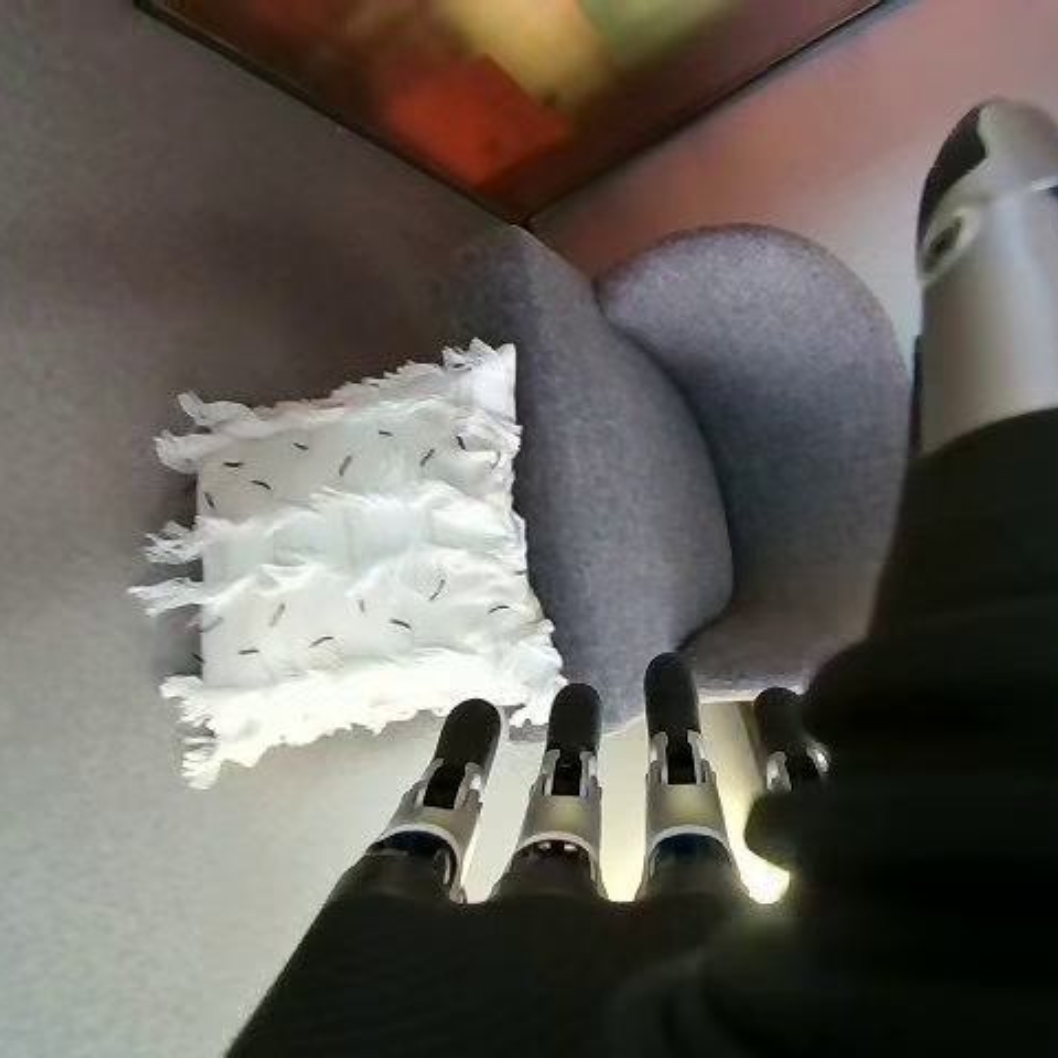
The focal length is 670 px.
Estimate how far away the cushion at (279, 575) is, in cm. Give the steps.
Real span ≈ 40.8 cm
Edge pixels: (139, 602), (523, 529)
Span in pixels = √((523 - 139)² + (602 - 529)²) = 391 px
Distance from the camera = focal length · real span / span in pixels = 670 · 40.8 / 391 = 69.9 cm
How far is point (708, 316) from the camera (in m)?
1.036
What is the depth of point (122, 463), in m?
0.738
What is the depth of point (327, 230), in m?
1.110
